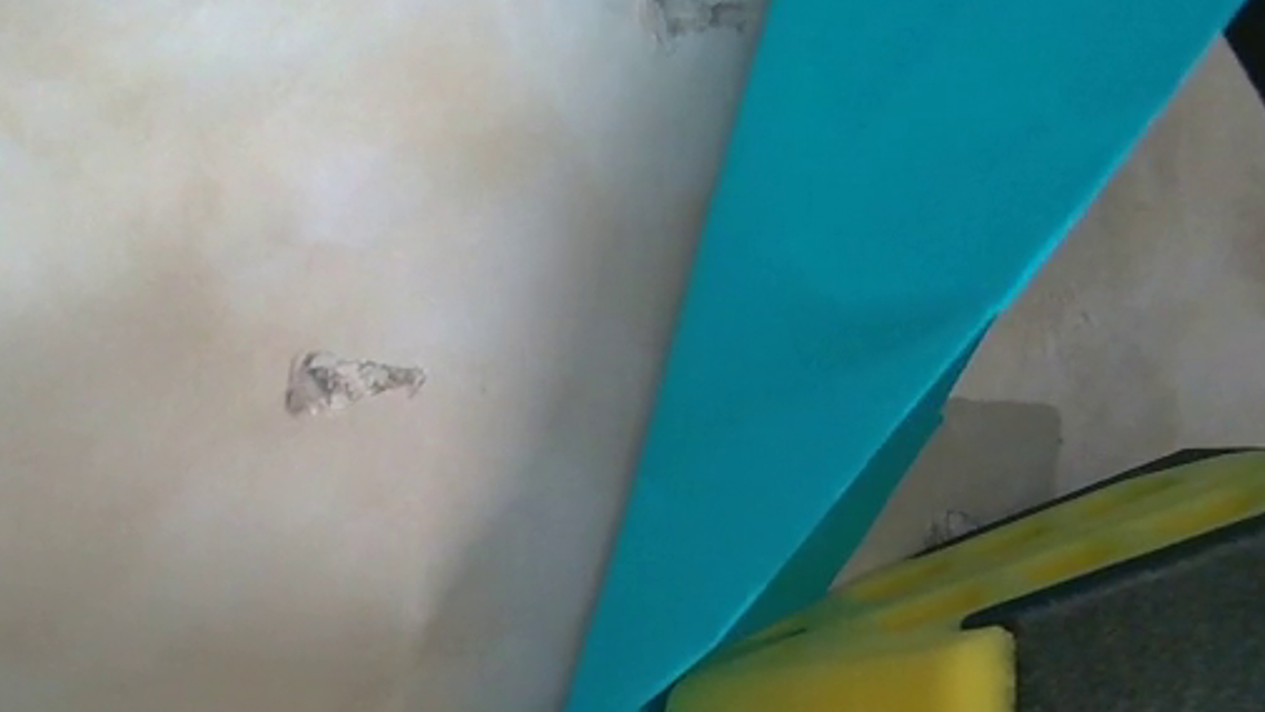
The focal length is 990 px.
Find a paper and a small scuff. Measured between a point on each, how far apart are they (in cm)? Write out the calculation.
Paper: at (973, 46), depth ≈ 8.7 cm
Small scuff: at (326, 384), depth ≈ 8.9 cm
Offset across the image ≈ 6.5 cm
Depth offset = 8.9 - 8.7 = 0.2 cm
Distance = √(offset across the image² + depth offset²) = √(6.5² + 0.2²) = 6.5 cm
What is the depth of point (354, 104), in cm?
8.8
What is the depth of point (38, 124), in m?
0.077
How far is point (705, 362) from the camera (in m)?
0.100
